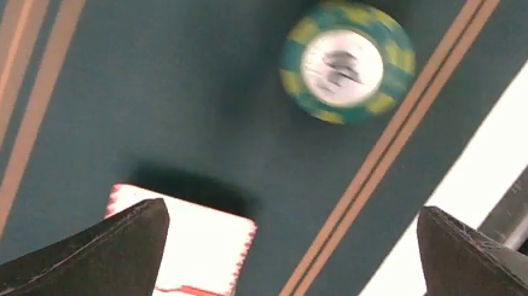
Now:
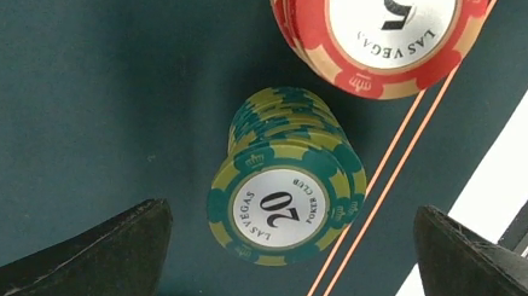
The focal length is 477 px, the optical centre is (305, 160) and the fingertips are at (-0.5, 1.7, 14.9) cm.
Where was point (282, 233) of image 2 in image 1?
[343, 92]
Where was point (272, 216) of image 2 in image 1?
[336, 74]
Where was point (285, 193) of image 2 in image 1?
[348, 54]
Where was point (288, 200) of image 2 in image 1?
[350, 60]
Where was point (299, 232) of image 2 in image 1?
[357, 93]
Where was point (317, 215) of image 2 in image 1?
[373, 79]
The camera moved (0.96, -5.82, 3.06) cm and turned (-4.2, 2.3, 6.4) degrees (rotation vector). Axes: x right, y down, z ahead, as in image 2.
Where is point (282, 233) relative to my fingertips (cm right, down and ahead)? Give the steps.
In image 1: (343, 92)
Lens distortion: small
With the camera's turn undone = (343, 92) rotated by (4.2, -2.3, -6.4) degrees = (314, 53)
Shift in y = 53 - 233 = -180 px
Pixels from centre = 53 - 160 = -107 px
Depth = (focal length * move down - pixels from centre * move ahead) / shift = (477 * (-5.82) - (-107) * 3.06) / (-180) = (-2776.14 - (-327.42)) / (-180) = -2448.72 / (-180) = 13.6 cm
Right of the camera = (x - centre x) * depth / focal length = (282 - 305) * 13.6 / 477 = -0.7 cm
Down from the camera = (y - centre y) * depth / focal length = (233 - 160) * 13.6 / 477 = 2.1 cm
Offset = (right, down, depth) - fingertips = (-0.7, 2.1, 13.6) - (-0.5, 1.7, 14.9) = (-0.2, 0.4, -1.3) cm
Between the fingers? yes
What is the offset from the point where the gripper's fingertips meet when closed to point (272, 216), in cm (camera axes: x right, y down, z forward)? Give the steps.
In image 1: (336, 74)
Lens distortion: small
With the camera's turn undone = (336, 74) rotated by (4.2, -2.3, -6.4) degrees = (305, 36)
Shift in y = 36 - 216 = -180 px
Pixels from centre = 36 - 160 = -124 px
Depth = (focal length * move down - pixels from centre * move ahead) / shift = (477 * (-5.82) - (-124) * 3.06) / (-180) = (-2776.14 - (-379.44)) / (-180) = -2396.7 / (-180) = 13.3 cm
Right of the camera = (x - centre x) * depth / focal length = (272 - 305) * 13.3 / 477 = -0.9 cm
Down from the camera = (y - centre y) * depth / focal length = (216 - 160) * 13.3 / 477 = 1.6 cm
Offset = (right, down, depth) - fingertips = (-0.9, 1.6, 13.3) - (-0.5, 1.7, 14.9) = (-0.4, -0.1, -1.6) cm
Between the fingers? maybe
